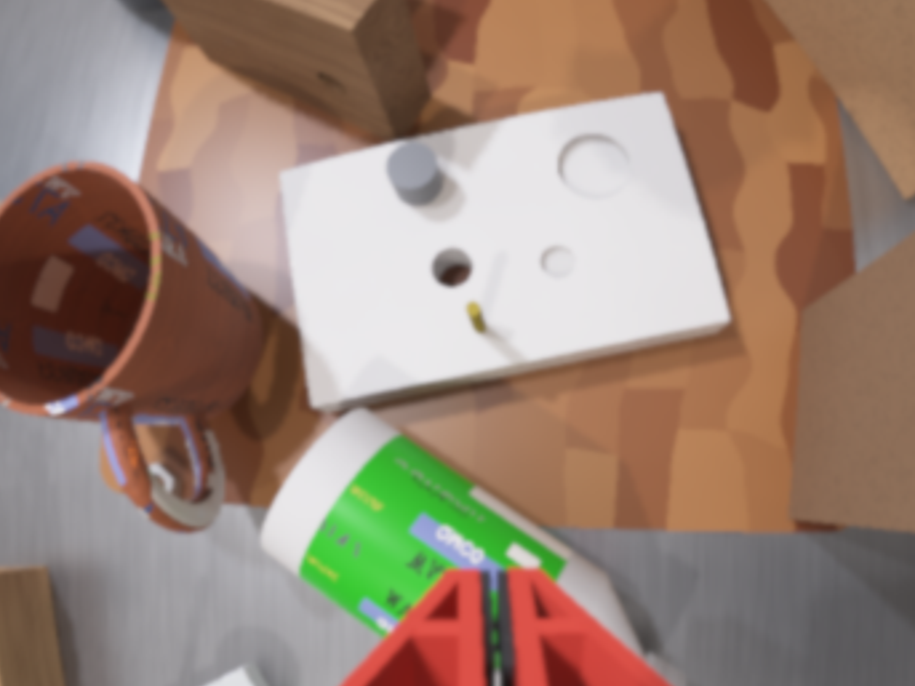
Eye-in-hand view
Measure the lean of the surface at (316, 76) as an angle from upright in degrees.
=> 2 degrees.
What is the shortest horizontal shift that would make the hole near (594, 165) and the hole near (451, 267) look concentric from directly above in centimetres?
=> 6.2 centimetres.
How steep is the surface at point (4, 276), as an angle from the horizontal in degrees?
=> 89 degrees.
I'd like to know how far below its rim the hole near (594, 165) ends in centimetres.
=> 0.5 centimetres.
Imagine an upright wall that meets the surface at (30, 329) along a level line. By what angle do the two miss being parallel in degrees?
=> 3 degrees.
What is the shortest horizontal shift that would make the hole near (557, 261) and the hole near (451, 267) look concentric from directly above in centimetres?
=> 3.6 centimetres.
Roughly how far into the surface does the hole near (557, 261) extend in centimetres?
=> 0.3 centimetres.
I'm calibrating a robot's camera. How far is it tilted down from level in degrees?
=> 77 degrees.
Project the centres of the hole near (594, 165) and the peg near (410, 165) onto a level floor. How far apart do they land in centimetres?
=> 6.3 centimetres.
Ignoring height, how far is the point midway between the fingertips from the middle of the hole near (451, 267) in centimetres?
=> 9.2 centimetres.
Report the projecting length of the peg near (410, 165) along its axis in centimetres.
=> 1.6 centimetres.
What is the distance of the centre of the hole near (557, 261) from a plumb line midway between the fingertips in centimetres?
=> 9.2 centimetres.
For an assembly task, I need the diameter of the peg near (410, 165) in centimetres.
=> 1.8 centimetres.
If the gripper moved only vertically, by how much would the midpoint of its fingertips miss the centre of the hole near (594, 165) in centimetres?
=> 13.0 centimetres.
